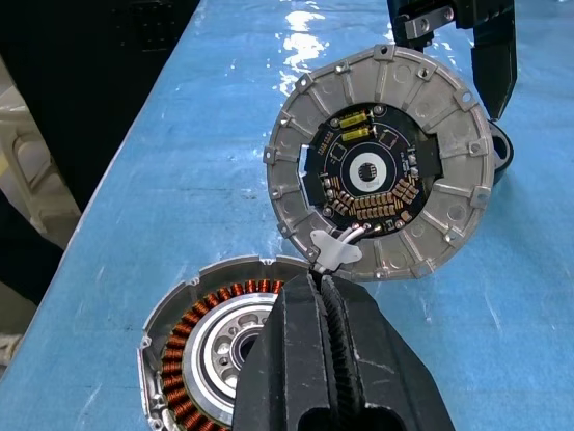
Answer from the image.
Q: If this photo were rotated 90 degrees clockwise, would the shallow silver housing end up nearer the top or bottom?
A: Bottom
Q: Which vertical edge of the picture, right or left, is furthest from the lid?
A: Left
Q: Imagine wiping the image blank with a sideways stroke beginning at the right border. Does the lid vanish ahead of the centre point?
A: Yes
